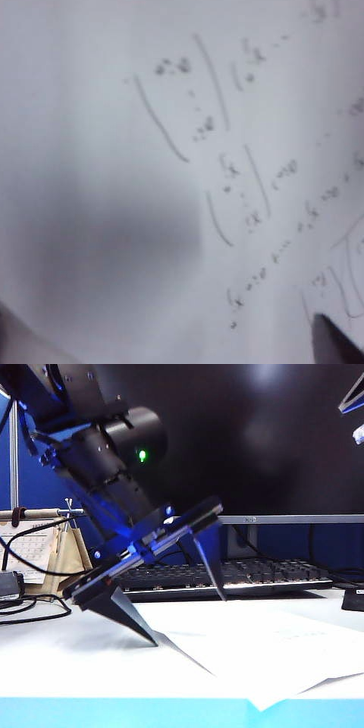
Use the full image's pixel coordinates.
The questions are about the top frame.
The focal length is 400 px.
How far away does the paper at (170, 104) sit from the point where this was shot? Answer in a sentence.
I'd say 10.9 centimetres.
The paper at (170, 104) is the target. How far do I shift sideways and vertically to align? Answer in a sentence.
Move 0.2 centimetres right and 3.9 centimetres up.
